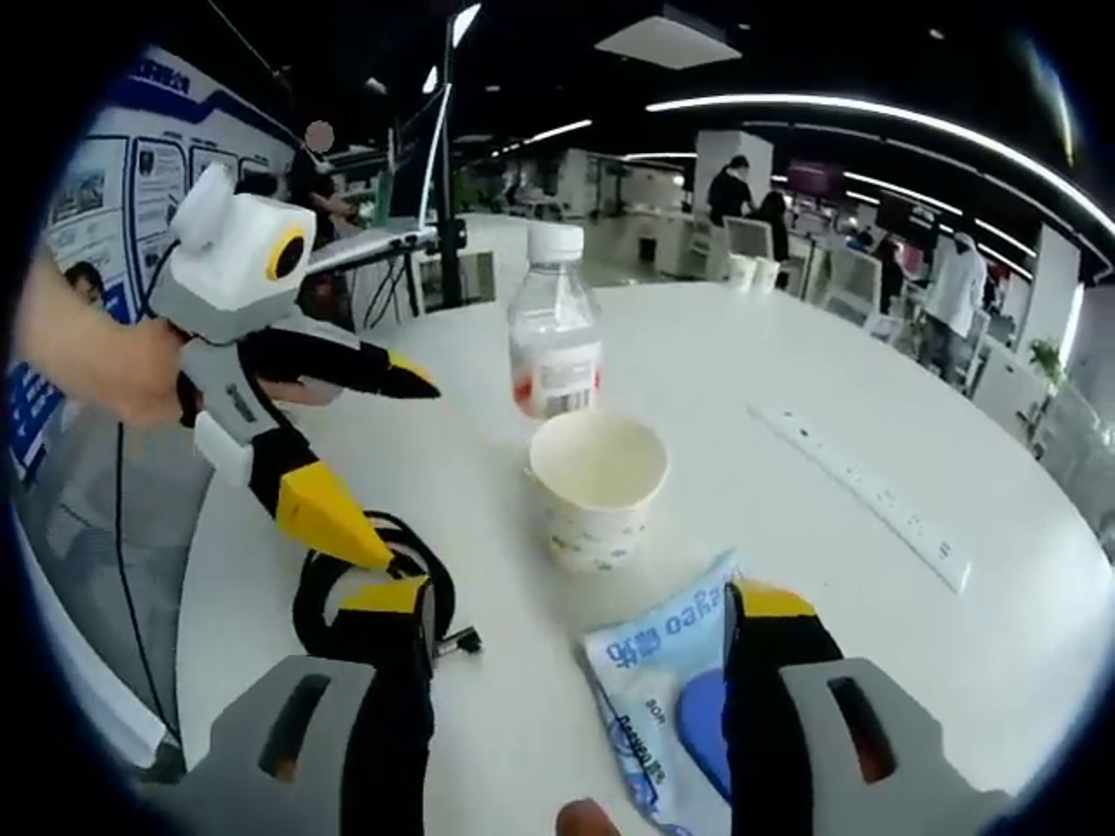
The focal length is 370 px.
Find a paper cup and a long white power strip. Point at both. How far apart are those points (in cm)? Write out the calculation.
Paper cup: at (598, 462), depth ~ 18.5 cm
Long white power strip: at (845, 474), depth ~ 27.8 cm
Gap in the image plane ~ 24.6 cm
Depth gap = 27.8 - 18.5 = 9.3 cm
Distance = sqrt(gap in the image plane**2 + depth gap**2) = sqrt(24.6**2 + 9.3**2) = 26.3 cm
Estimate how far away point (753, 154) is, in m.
3.76
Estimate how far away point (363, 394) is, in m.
0.37
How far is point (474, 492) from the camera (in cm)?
26.3
